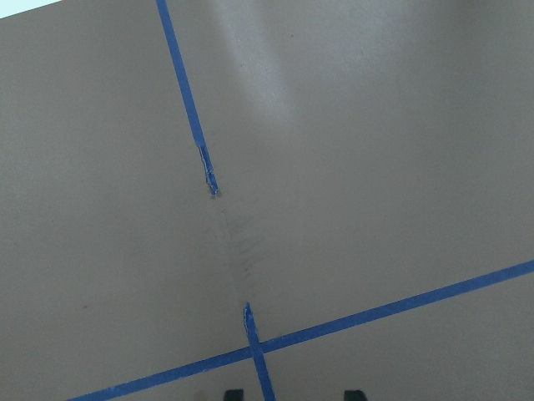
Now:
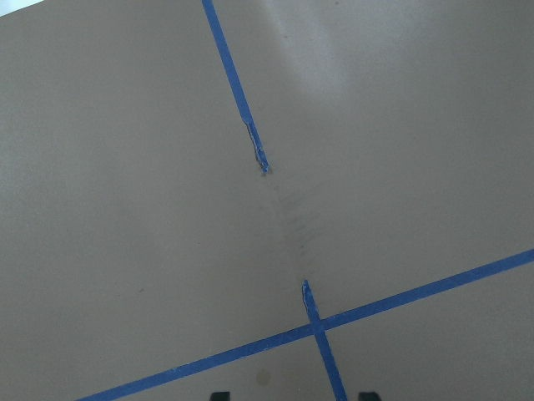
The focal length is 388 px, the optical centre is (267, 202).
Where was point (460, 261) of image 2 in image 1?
[396, 290]
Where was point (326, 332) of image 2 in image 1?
[265, 355]
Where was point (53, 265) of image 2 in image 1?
out of view
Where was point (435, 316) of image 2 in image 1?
[370, 342]
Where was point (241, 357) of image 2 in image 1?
[180, 378]
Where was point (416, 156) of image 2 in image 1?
[360, 186]
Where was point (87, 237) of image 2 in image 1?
[34, 252]
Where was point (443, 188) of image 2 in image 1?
[384, 218]
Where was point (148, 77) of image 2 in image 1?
[106, 96]
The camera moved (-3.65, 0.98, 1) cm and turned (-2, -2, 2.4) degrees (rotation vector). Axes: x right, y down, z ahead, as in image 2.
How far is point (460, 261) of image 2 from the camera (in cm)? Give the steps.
Match in image 1: (396, 290)
Lens distortion: small
Corrected for the turn = (396, 290) rotated by (2, 2, -2.4) degrees = (414, 271)
Parallax in x = 414 - 460 = -46 px
Pixels from centre = 414 - 267 = 147 px
Depth = (focal length * move right - pixels from centre * move ahead) / parallax = (388 * (-3.65) - 147 * 1) / (-46) = (-1416.2 - 147) / (-46) = -1563.2 / (-46) = 34.0 cm
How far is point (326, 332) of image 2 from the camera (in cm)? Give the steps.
Match in image 1: (265, 355)
Lens distortion: small
Corrected for the turn = (265, 355) rotated by (2, 2, -2.4) degrees = (285, 339)
Parallax in x = 285 - 326 = -41 px
Pixels from centre = 285 - 267 = 18 px
Depth = (focal length * move right - pixels from centre * move ahead) / parallax = (388 * (-3.65) - 18 * 1) / (-41) = (-1416.2 - 18) / (-41) = -1434.2 / (-41) = 35.0 cm
